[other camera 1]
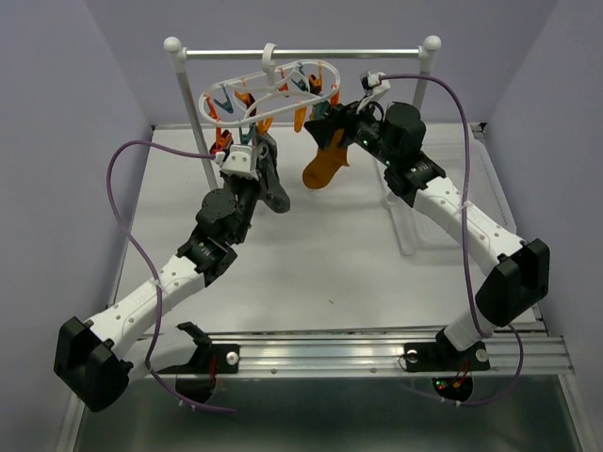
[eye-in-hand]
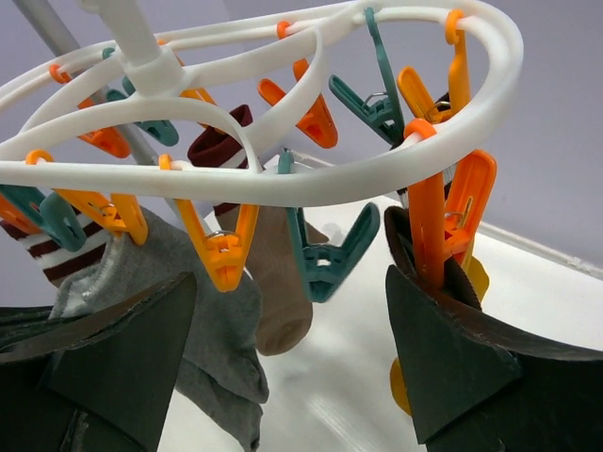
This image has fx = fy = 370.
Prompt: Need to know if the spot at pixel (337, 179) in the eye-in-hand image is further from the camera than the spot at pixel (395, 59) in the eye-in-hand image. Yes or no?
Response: no

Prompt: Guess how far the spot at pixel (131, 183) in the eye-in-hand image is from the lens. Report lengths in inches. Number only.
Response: 5.2

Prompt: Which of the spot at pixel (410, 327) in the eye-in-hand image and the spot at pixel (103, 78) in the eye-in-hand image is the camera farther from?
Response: spot at pixel (103, 78) in the eye-in-hand image

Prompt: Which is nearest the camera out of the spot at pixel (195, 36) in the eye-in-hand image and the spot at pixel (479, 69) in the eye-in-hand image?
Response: spot at pixel (195, 36) in the eye-in-hand image

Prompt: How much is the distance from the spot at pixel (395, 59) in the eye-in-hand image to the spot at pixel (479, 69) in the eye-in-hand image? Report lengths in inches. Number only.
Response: 4.4

